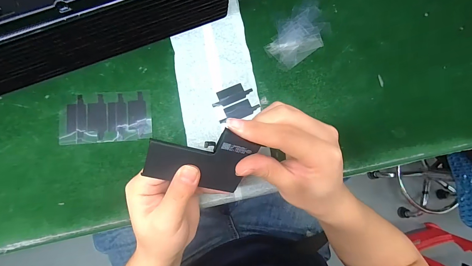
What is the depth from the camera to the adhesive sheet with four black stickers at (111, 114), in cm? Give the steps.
Edges: (59, 120), (150, 114)
True size across the view: about 10.0 cm
Size in pixels = sqrt((150 - 59)^2 + (120 - 114)^2) = 91 px
Focal length: about 240 px
Depth = focal length * true size / size in pixels = 240 * 10.0 / 91 = 26.4 cm
